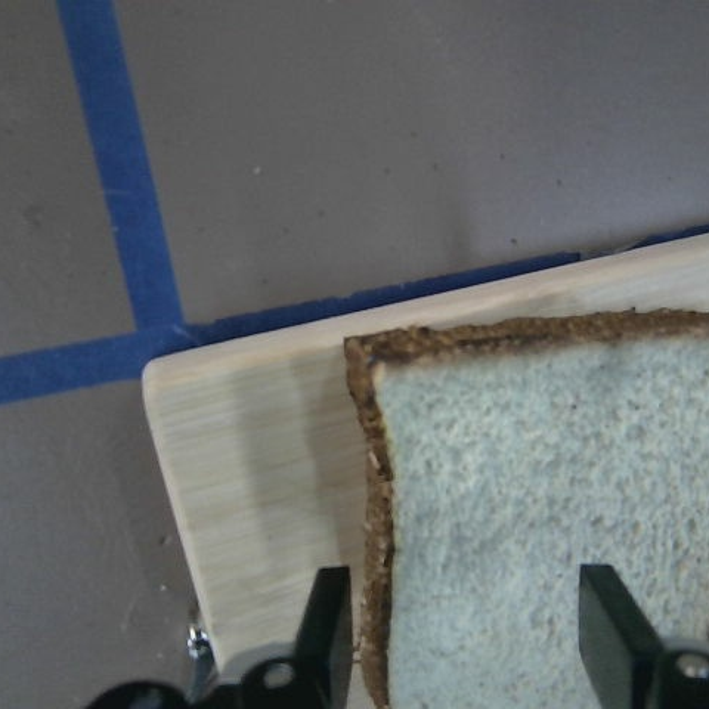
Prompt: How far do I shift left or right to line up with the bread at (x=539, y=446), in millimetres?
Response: Right by 17 millimetres.

